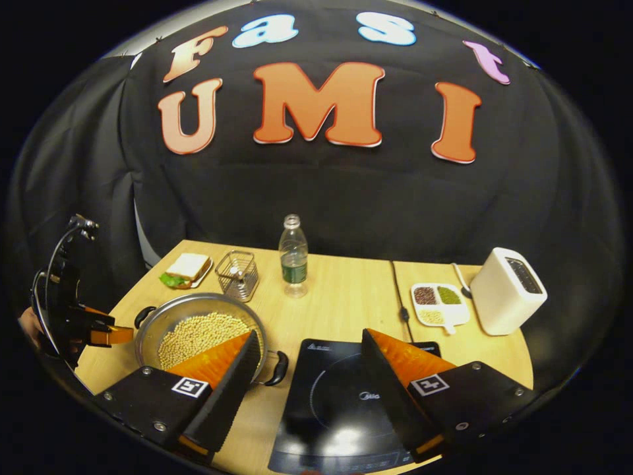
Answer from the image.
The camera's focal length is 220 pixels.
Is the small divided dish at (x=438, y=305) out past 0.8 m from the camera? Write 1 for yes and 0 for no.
0
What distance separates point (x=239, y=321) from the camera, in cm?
35.1 cm.
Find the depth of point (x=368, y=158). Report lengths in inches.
20.8 in.
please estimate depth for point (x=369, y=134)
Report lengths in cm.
49.0 cm.
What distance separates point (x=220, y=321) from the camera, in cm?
34.7 cm.
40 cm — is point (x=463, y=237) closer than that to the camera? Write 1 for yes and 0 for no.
0
